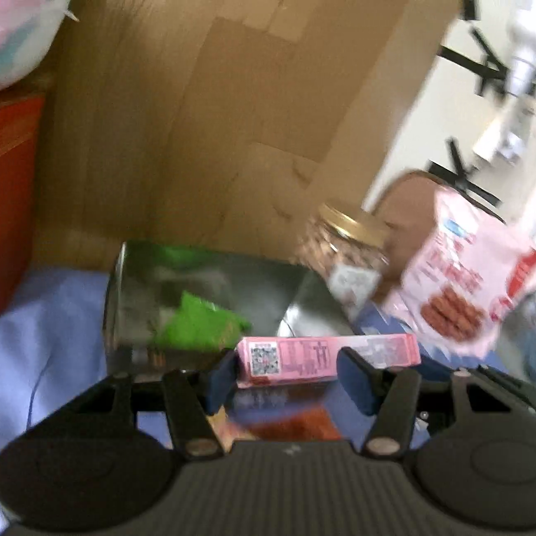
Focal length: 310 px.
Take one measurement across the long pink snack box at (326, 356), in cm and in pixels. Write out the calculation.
Real span ≈ 2.1 cm
Opposite edges: (325, 337), (329, 379)
Apparent span = √((329 - 325)² + (379 - 337)²) = 42 px
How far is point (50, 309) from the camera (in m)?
0.227
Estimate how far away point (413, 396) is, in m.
0.080
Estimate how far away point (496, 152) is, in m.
0.354
